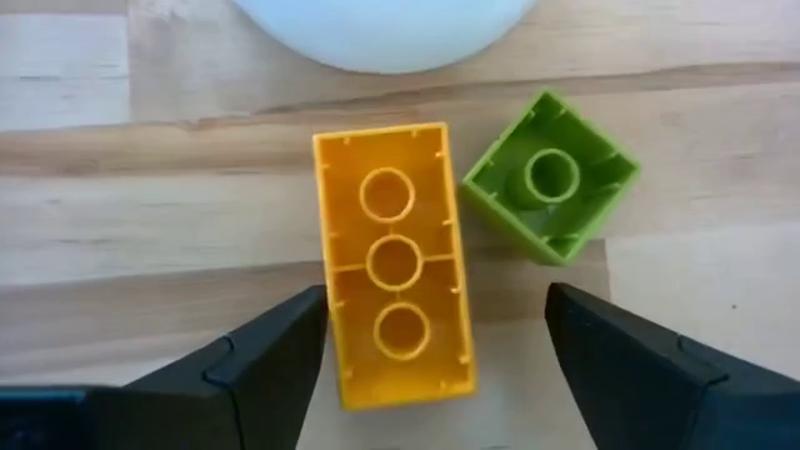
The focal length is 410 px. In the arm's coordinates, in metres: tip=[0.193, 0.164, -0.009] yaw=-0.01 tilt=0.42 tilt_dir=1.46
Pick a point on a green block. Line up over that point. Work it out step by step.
Green block: pixel (550, 191)
Spot straight below the gripper: (440, 299)
Offset right in the image ≈ 0.027 m
Offset up in the image ≈ 0.027 m
Image right, in the arm's axes = (cos(yaw), sin(yaw)) = (cos(-0.01), sin(-0.01)) = (1.000, -0.010)
Image up, in the arm's axes = (-sin(yaw), cos(yaw)) = (0.010, 1.000)
Move = offset right × image right + offset up × image up = 0.027 × (1.000, -0.010) + 0.027 × (0.010, 1.000) = (0.027, 0.027) m
Target = tip + move = (0.193, 0.164) + (0.027, 0.027) = (0.220, 0.191) m
Distance to move = √(0.027² + 0.027²) = 0.038 m
Lined up to begin with (within 0.02 m)? 0.038 ≥ 0.02, so no
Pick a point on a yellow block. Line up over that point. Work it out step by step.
Yellow block: pixel (394, 264)
Spot straight below the gripper: (440, 299)
Offset right in the image ≈ -0.013 m
Offset up in the image ≈ 0.010 m
Image right, in the arm's axes = (cos(yaw), sin(yaw)) = (cos(-0.01), sin(-0.01)) = (1.000, -0.010)
Image up, in the arm's axes = (-sin(yaw), cos(yaw)) = (0.010, 1.000)
Move = offset right × image right + offset up × image up = -0.013 × (1.000, -0.010) + 0.010 × (0.010, 1.000) = (-0.013, 0.010) m
Target = tip + move = (0.193, 0.164) + (-0.013, 0.010) = (0.180, 0.174) m
Distance to move = √((-0.013)² + 0.010²) = 0.016 m
Lined up to begin with (within 0.02 m)? 0.016 < 0.02, so yes
